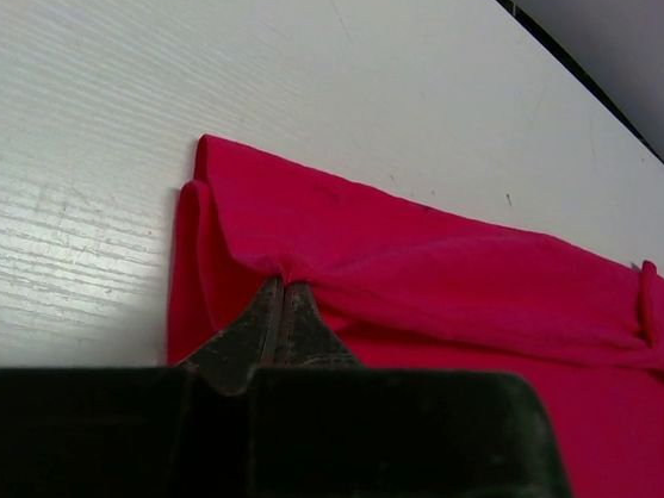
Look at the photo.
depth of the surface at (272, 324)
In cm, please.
10.4 cm
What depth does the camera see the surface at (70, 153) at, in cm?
17.3 cm
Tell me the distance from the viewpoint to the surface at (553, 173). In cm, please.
41.8 cm
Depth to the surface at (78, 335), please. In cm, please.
16.8 cm
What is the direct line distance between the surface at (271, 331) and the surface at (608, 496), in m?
0.444 m
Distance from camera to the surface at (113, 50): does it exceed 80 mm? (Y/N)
Y
